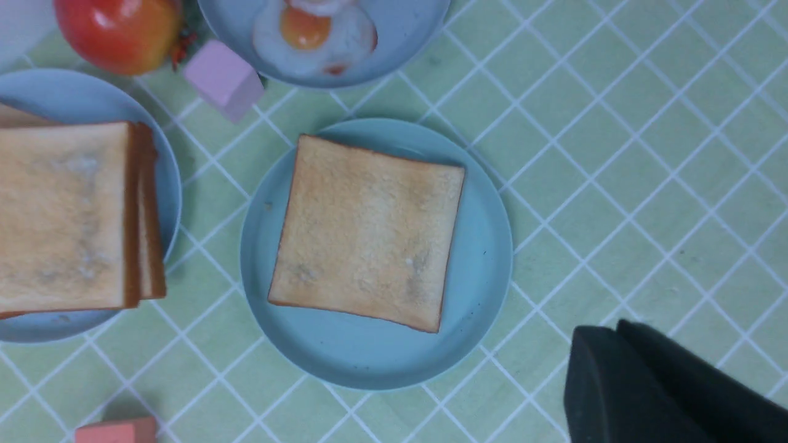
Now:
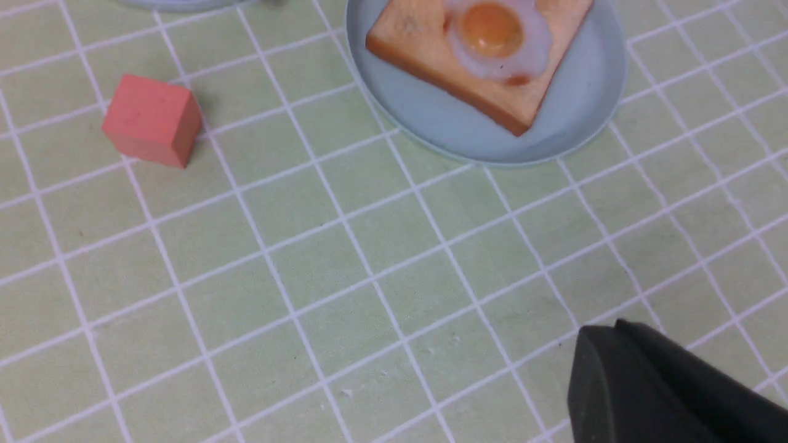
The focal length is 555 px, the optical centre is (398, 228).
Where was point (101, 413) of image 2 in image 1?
out of view
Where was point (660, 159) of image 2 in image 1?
[562, 299]
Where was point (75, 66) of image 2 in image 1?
[34, 407]
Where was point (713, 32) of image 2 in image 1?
[587, 139]
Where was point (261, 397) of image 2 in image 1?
out of view
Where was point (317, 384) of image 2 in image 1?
out of view
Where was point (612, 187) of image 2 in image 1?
[524, 344]
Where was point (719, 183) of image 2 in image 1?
[621, 303]
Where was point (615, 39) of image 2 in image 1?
[492, 195]
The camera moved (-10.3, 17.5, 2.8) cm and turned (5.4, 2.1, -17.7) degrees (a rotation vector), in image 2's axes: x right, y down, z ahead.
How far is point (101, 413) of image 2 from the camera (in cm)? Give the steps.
Match in image 1: out of view, so can't triangulate
Estimated depth ≈ 28.2 cm
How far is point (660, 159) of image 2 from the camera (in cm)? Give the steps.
Match in image 1: (562, 299)
Lens distortion: small
With the camera's turn undone = (562, 299) rotated by (-5.4, -2.1, 17.7) degrees = (506, 396)
Parallax in y = 396 - 159 = 237 px
Pixels from centre = 396 - 228 = 168 px
Depth = (focal length · move down - pixels from centre · move ahead) / parallax = (555 · 17.5 - 168 · 2.8) / 237 = (9712.5 - 470.4) / 237 = 9242.1 / 237 = 39.0 cm
